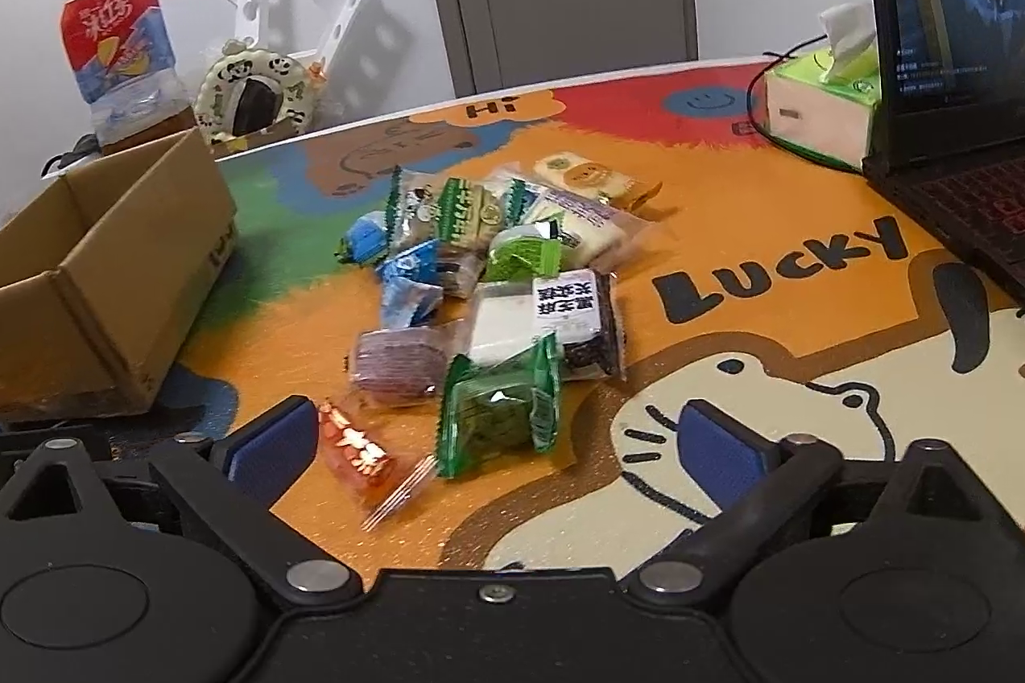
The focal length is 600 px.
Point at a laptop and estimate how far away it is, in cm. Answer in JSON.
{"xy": [995, 144], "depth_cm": 33.3}
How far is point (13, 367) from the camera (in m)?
0.26
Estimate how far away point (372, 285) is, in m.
0.36
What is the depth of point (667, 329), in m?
0.29
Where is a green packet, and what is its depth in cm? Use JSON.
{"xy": [499, 409], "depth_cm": 22.8}
